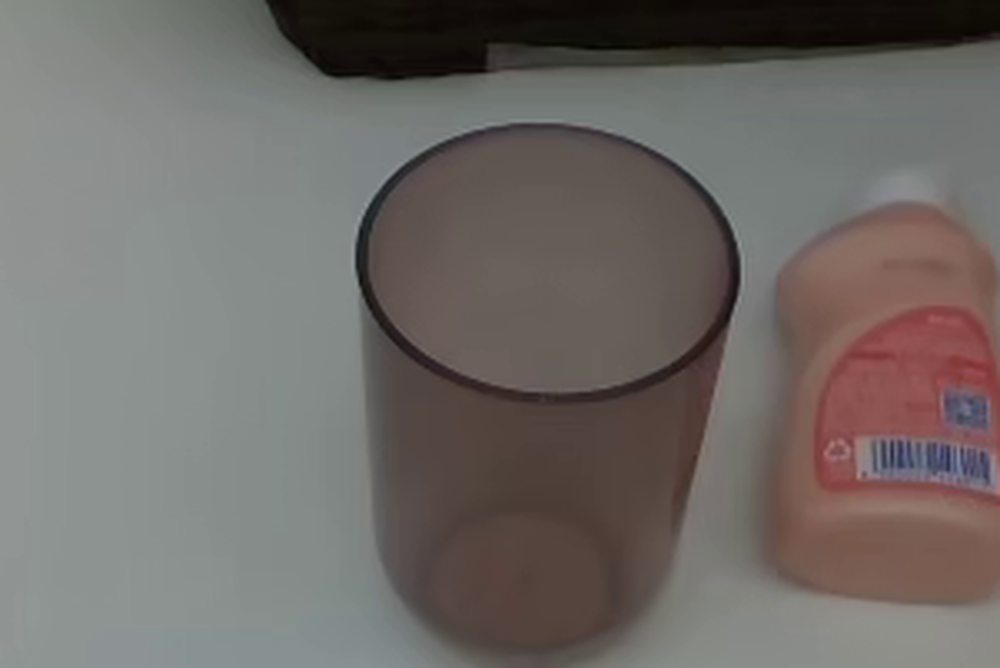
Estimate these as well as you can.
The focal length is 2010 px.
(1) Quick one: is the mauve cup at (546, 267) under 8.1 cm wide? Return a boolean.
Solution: True
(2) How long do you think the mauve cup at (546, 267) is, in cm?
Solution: 11 cm, roughly.
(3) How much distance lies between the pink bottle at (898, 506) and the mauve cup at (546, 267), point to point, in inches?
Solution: My estimate is 4 in.
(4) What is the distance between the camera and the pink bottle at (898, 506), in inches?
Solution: Depth: 16 in.
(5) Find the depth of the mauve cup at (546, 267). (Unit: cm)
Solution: 38 cm from the camera.
